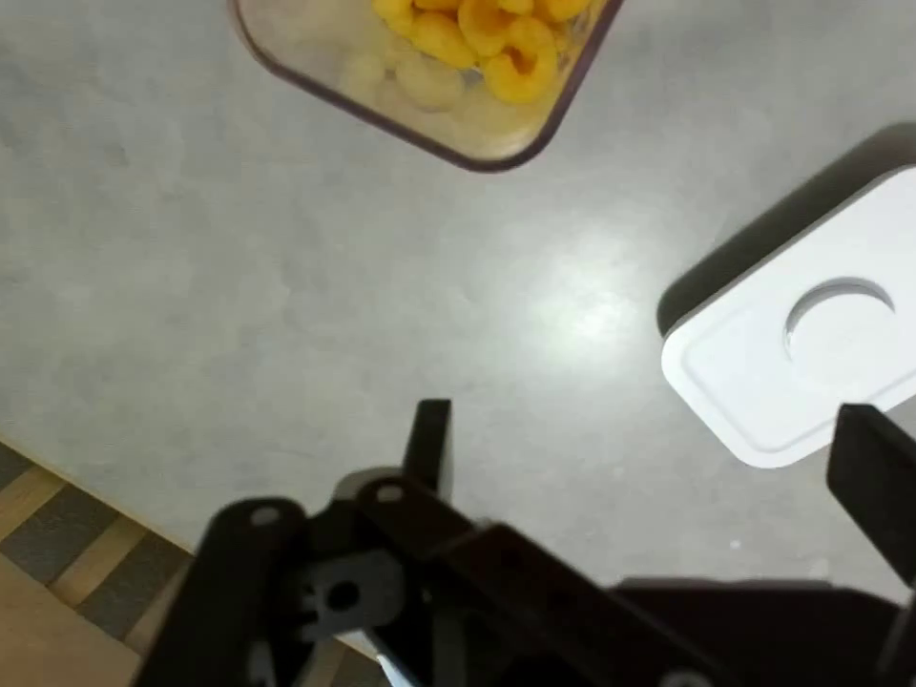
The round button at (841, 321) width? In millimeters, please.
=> Looks like 56 mm.
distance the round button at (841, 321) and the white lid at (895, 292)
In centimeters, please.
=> Approximately 3.3 cm.
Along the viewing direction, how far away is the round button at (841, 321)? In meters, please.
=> I'd estimate 0.348 m.
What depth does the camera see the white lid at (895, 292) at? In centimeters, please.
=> Roughly 35.3 cm.
